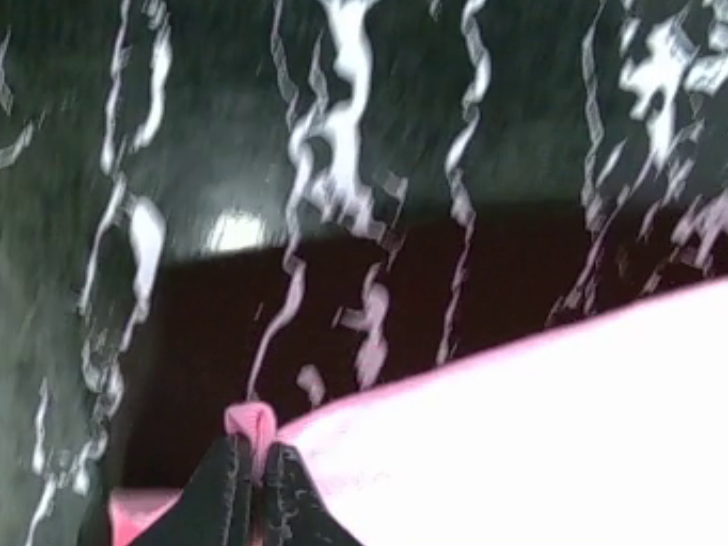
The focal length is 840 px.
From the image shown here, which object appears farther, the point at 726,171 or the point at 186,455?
the point at 726,171

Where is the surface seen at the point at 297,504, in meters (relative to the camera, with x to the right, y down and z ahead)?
(-0.009, 0.032, 0.113)

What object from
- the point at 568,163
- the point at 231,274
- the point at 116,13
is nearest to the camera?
the point at 116,13

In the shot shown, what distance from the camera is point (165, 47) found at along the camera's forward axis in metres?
0.216

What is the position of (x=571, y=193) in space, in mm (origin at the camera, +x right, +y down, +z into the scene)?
(62, -24, 263)

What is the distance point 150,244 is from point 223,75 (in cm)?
4.9

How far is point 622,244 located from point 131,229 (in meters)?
0.151

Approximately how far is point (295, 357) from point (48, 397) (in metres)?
0.072

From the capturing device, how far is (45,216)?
0.214 m

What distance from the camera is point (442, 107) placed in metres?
0.244

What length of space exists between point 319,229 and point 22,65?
0.293 ft

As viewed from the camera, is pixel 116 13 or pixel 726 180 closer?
pixel 116 13

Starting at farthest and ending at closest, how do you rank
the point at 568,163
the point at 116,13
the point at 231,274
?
the point at 568,163 > the point at 231,274 > the point at 116,13

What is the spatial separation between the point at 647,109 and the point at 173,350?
0.159 metres

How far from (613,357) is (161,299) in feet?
0.422

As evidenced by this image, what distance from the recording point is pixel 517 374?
0.233 meters

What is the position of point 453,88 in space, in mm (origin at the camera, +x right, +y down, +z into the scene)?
(24, -51, 244)

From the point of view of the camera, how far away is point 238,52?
0.223 m

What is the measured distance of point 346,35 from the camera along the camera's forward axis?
232 mm

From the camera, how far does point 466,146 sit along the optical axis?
24.9cm

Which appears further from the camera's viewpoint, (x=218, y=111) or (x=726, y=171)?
(x=726, y=171)

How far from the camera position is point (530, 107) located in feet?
0.830

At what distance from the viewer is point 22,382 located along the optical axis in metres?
0.219
